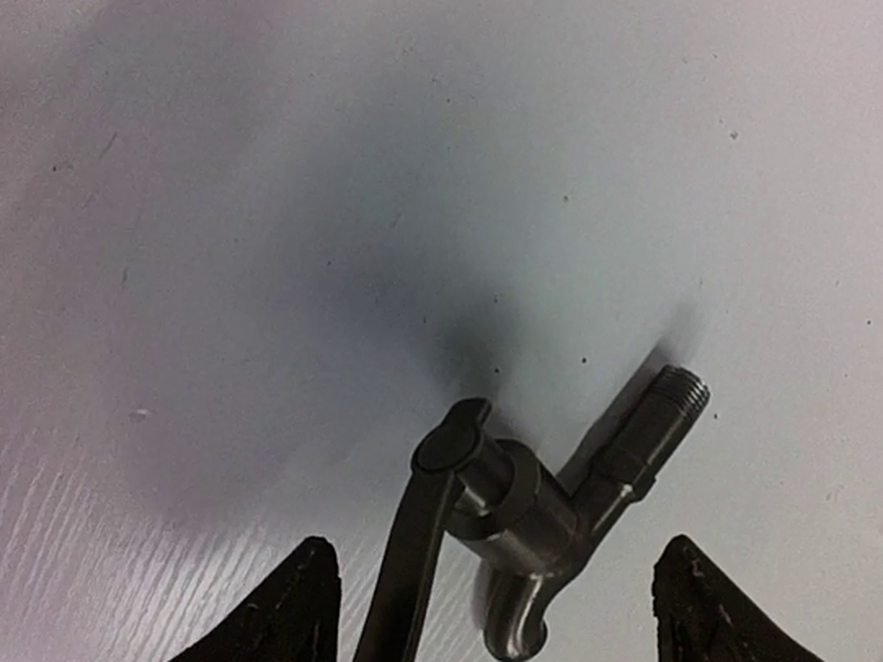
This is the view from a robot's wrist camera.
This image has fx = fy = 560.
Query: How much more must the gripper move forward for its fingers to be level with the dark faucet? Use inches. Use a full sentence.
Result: The gripper's remaining advance to be level with the dark faucet is 1.4 in.
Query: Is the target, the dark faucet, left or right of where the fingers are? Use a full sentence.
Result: The dark faucet lies to the gripper's right.
